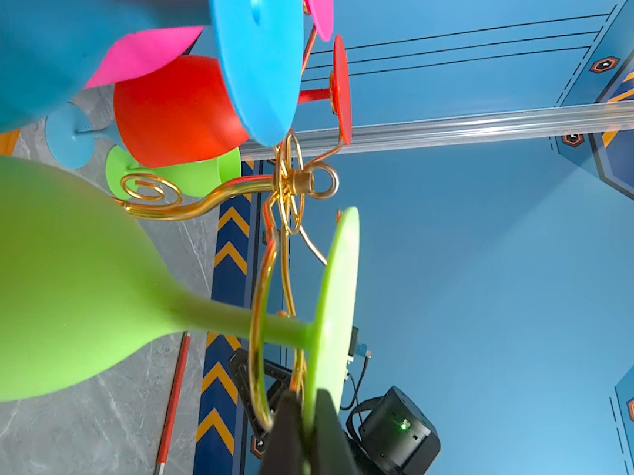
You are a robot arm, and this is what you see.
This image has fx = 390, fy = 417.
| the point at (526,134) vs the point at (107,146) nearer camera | the point at (107,146) |
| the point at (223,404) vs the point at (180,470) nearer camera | the point at (180,470) |
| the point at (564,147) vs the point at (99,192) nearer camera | the point at (99,192) |
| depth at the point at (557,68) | 0.727 m |
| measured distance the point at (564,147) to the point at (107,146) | 0.892 m |
